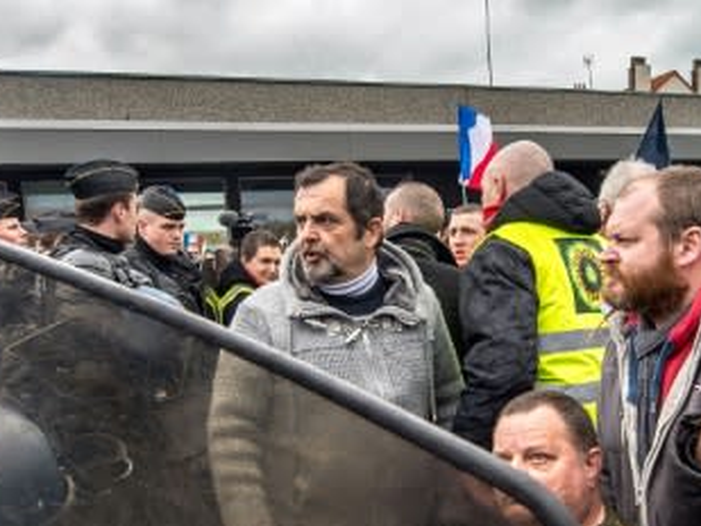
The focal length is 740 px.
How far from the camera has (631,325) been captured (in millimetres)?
2734

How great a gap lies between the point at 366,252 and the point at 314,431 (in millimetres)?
2078

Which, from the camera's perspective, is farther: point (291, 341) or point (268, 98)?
point (268, 98)

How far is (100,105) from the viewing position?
17.4m

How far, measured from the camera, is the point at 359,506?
82cm

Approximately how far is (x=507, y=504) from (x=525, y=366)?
2302mm

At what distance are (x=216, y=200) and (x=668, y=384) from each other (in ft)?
51.5

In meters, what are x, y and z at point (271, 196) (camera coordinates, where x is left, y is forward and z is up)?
(1.80, 17.93, 1.48)

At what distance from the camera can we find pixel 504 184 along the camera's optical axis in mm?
3935

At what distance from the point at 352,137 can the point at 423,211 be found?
14078mm

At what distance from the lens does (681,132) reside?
2251 cm

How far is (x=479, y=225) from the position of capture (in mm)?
5977

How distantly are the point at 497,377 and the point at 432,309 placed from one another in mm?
395

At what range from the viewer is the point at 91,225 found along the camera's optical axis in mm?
4765

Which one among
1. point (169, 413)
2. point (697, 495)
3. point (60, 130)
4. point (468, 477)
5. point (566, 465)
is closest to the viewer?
point (468, 477)

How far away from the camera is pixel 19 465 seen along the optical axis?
1086 millimetres

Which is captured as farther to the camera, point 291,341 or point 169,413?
point 291,341

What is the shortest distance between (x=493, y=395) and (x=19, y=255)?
7.08ft

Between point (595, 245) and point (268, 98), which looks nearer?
point (595, 245)

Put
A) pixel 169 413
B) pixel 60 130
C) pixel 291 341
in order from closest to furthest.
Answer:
1. pixel 169 413
2. pixel 291 341
3. pixel 60 130

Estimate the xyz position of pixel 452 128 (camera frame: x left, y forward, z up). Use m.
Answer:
(-2.75, 19.95, 3.44)

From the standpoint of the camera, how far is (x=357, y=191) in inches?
114

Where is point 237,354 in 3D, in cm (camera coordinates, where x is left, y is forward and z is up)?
(13, 88, -11)
